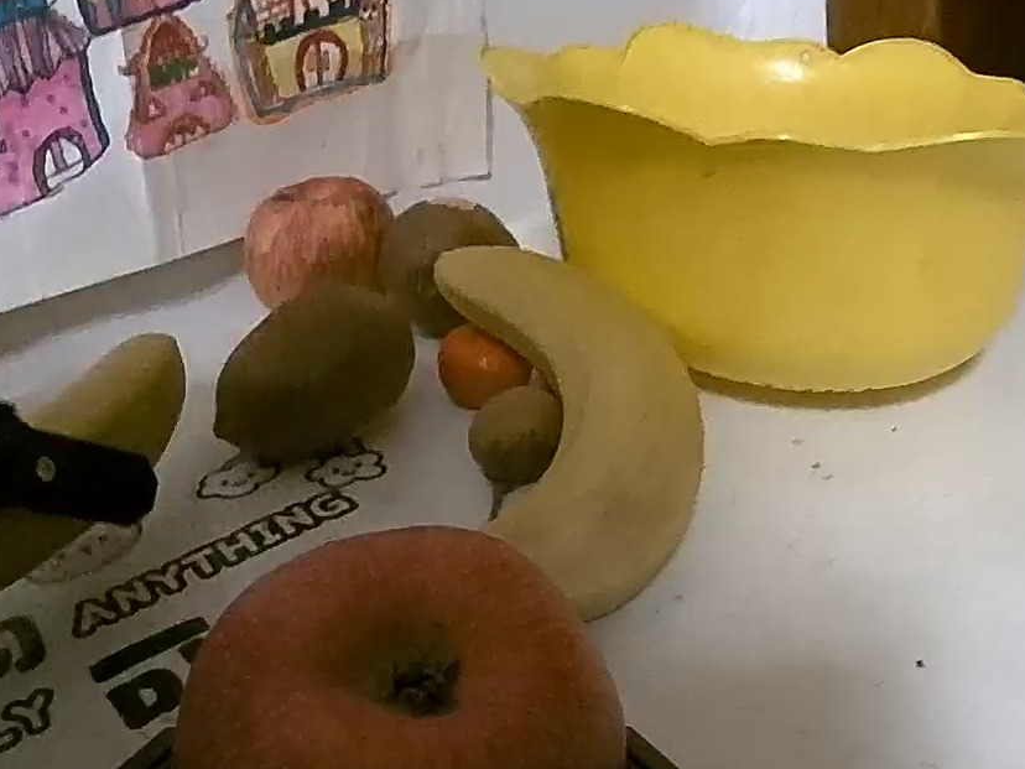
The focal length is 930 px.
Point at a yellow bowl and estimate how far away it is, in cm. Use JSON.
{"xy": [799, 265], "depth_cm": 23.3}
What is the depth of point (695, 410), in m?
0.240
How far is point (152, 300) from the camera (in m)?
0.390
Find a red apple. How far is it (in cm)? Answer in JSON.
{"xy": [402, 748], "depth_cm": 10.5}
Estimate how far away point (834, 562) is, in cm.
22.3
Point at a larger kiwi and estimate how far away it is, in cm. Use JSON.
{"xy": [316, 370], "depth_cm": 27.3}
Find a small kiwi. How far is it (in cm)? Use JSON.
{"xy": [514, 426], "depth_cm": 26.1}
